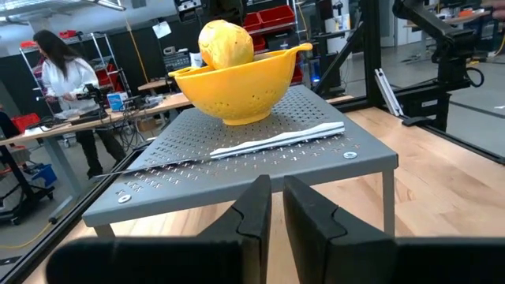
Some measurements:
Looking down the gripper's axis, how far ahead of the tips is the yellow-orange oblong fruit near (x=226, y=43) (inches)? A rough figure will do. Just the number.
Answer: 7
How far from the tips of my gripper is the yellow colander near (x=236, y=85) (inches)? A rough figure will do. Just the number.
Answer: 7
how about the yellow-orange oblong fruit near (x=226, y=43), up or down from the gripper's centerline in the gripper cam?
Answer: up
